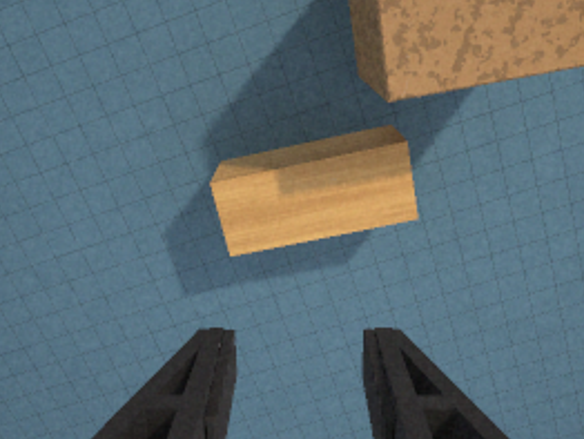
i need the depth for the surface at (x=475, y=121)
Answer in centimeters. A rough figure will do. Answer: I'd estimate 30 cm.
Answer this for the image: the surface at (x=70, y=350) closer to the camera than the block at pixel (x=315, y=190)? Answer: No.
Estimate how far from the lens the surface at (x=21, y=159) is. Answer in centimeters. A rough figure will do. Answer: It's 31 cm away.
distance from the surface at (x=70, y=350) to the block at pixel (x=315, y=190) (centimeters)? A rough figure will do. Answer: 19 cm or so.
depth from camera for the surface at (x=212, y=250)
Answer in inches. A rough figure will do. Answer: About 13 in.
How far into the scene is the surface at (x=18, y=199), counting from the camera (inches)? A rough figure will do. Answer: 12 in.
